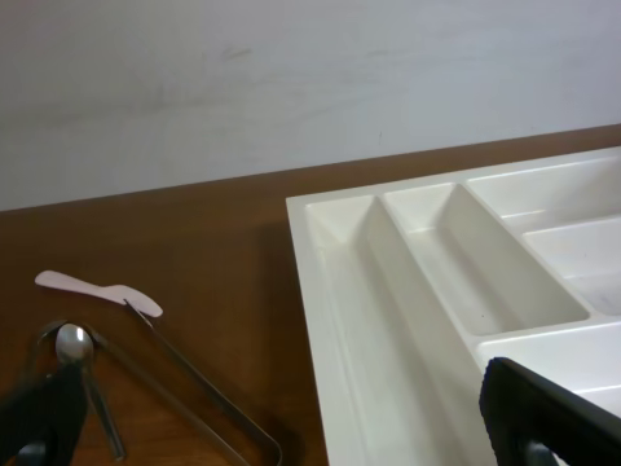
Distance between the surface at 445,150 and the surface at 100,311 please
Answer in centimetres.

49.6 cm

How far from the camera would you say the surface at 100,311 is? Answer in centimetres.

39.2 cm

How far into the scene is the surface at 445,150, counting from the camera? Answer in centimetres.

61.8 cm

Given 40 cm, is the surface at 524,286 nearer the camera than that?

Yes

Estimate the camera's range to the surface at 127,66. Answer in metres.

0.535 m

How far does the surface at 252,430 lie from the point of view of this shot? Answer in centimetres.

27.4 cm

